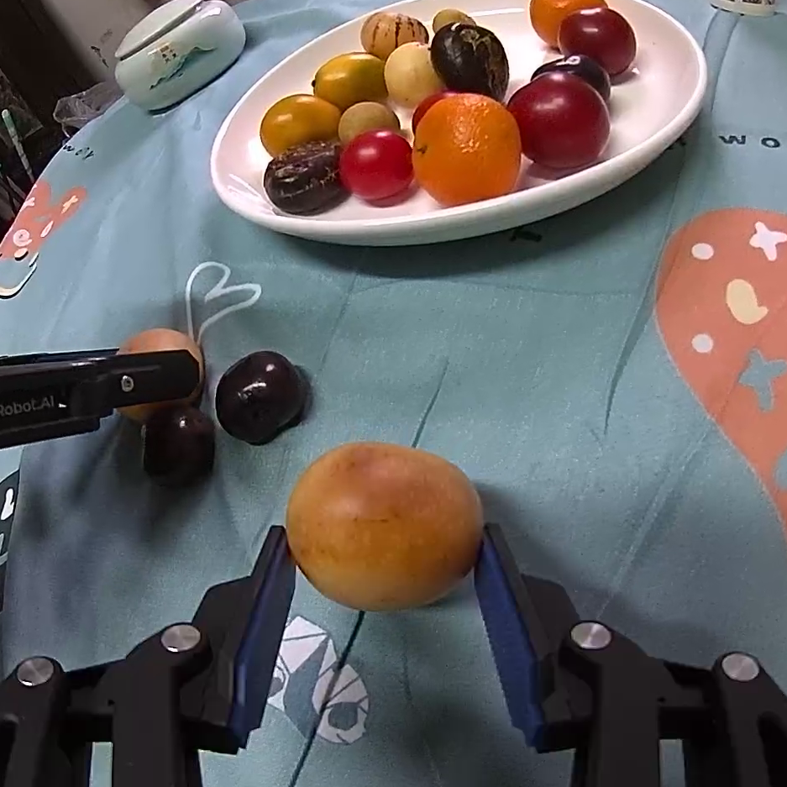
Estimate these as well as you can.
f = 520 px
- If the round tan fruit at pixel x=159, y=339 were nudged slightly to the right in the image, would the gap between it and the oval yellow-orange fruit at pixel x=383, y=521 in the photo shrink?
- yes
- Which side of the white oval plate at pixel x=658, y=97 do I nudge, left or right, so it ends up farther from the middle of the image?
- left
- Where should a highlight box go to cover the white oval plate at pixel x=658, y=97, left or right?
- right
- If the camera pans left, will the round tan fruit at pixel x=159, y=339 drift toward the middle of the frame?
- yes
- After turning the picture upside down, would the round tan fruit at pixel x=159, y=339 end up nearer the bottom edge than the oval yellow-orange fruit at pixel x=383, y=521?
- yes
